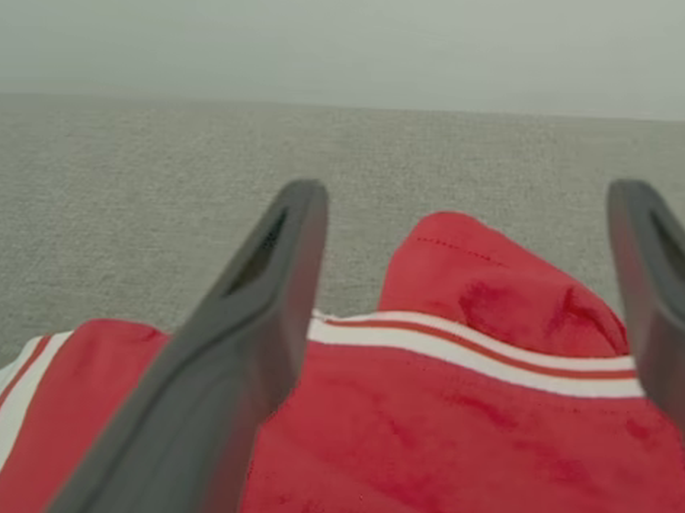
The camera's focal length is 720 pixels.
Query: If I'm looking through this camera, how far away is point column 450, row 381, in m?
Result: 0.22
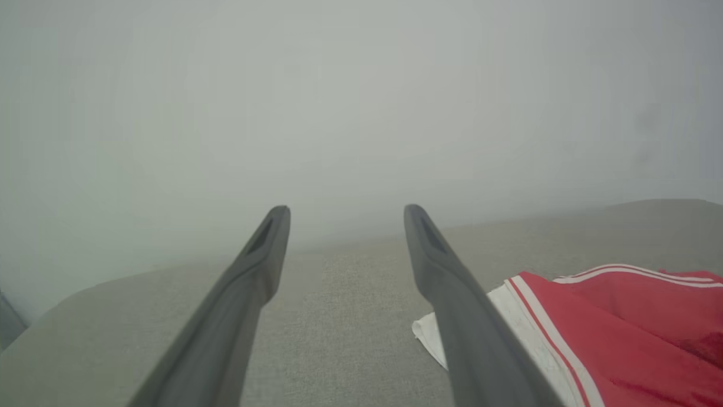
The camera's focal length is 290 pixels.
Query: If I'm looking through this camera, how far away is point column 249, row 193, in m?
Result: 0.56
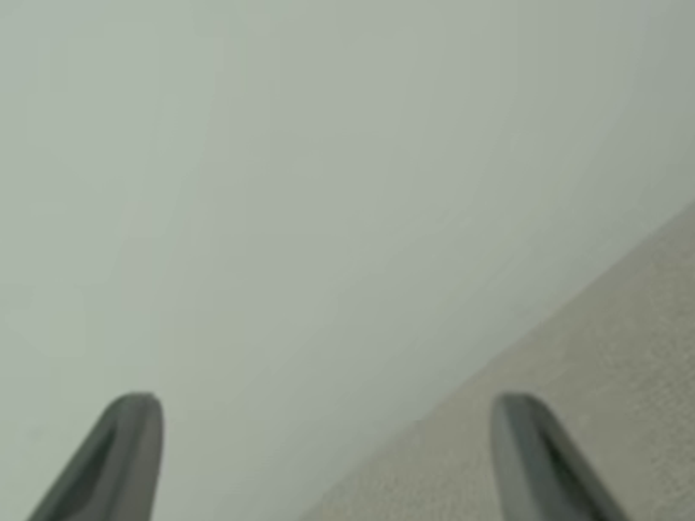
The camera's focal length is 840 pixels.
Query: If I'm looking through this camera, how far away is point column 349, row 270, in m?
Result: 0.64
